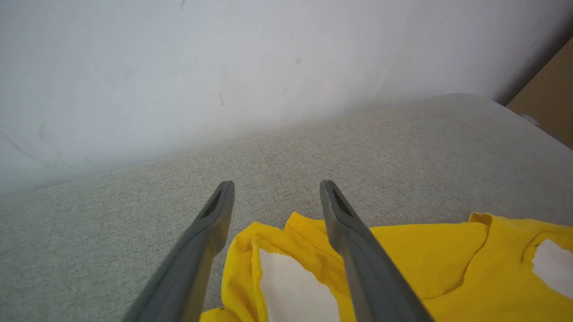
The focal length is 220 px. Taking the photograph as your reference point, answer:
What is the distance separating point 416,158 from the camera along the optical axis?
29.4 centimetres

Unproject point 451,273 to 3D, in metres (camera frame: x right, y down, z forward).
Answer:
(0.142, 0.100, 0.183)

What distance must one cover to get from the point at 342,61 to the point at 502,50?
0.43 meters

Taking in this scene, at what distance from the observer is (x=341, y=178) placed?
10.04 inches

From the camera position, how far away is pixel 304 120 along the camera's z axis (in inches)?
16.40

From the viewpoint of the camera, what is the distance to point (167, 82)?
11.05 inches

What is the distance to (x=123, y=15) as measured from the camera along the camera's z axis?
216mm

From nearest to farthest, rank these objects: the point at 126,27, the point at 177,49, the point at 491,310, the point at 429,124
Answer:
the point at 491,310 → the point at 126,27 → the point at 177,49 → the point at 429,124

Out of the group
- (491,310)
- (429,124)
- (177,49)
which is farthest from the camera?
(429,124)

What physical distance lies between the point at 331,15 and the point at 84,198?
35.4 centimetres

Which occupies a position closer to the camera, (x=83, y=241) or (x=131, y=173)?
(x=83, y=241)

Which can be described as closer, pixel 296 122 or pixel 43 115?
pixel 43 115

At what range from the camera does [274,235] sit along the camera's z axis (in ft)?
0.61

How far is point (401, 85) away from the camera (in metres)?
0.45

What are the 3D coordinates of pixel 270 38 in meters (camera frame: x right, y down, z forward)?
(-0.018, -0.154, 0.287)

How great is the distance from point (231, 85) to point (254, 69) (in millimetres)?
39

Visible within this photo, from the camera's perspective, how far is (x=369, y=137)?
324 millimetres

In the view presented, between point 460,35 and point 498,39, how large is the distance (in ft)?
0.43

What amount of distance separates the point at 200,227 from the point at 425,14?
17.43 inches

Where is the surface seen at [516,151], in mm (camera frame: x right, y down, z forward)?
(379, -7, 342)

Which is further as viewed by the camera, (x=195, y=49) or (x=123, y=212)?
(x=195, y=49)

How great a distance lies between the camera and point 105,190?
0.22 meters

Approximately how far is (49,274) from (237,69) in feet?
0.91
